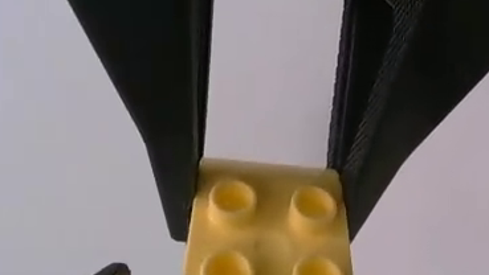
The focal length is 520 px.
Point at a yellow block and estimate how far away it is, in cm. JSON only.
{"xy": [267, 265], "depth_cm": 9.2}
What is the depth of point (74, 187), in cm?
42.9
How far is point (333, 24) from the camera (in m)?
0.476
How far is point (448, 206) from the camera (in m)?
0.321
